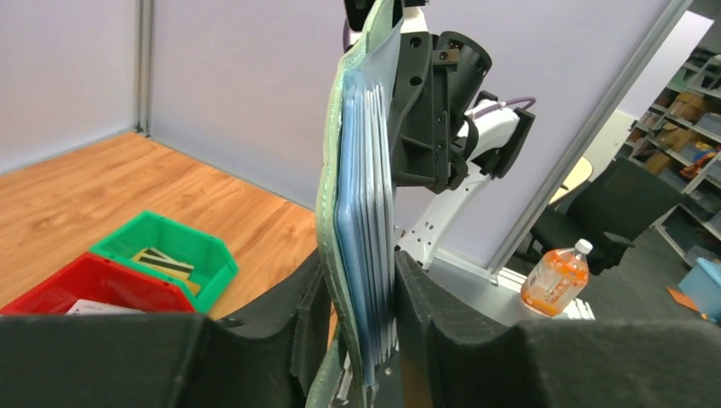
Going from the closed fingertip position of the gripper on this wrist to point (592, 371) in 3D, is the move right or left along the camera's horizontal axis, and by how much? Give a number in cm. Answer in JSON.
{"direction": "right", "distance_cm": 2.0}

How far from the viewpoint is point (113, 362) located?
31 mm

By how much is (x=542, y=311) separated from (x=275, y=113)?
80.6cm

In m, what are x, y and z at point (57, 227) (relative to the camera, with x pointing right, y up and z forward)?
(-0.530, -0.033, 0.620)

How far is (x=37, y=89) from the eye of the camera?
0.69 metres

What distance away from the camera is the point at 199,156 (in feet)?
3.32

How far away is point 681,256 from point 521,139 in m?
4.92

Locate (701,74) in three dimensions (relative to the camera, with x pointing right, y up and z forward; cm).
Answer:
(464.5, 185.1, 503.6)

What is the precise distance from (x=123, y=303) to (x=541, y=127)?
0.83 metres

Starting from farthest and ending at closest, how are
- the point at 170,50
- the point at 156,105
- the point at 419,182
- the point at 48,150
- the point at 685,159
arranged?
the point at 685,159 > the point at 156,105 > the point at 170,50 > the point at 48,150 > the point at 419,182

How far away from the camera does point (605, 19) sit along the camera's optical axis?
2.208 feet

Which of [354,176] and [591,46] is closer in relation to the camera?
[354,176]

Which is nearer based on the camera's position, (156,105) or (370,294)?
(370,294)

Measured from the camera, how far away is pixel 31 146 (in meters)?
0.72

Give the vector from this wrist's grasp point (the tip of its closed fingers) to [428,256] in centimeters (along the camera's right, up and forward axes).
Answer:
(10.3, -6.3, 46.7)

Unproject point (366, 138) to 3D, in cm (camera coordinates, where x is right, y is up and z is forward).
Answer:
(0.0, 1.9, 9.9)

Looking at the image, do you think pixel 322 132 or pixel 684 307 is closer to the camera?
pixel 322 132

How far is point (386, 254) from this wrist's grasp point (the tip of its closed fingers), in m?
0.04

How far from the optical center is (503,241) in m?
0.92

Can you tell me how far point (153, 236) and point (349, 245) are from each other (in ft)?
2.12

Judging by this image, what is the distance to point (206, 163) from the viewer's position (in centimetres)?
101.5

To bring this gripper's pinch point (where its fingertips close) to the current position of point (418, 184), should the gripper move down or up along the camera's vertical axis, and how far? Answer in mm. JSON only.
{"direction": "up", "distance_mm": 33}

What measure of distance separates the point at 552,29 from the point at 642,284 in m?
3.50

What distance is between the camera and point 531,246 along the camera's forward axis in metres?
2.66

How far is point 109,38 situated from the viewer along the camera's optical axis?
2.619 feet

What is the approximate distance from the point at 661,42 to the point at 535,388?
877mm

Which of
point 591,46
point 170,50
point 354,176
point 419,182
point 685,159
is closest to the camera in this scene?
point 354,176
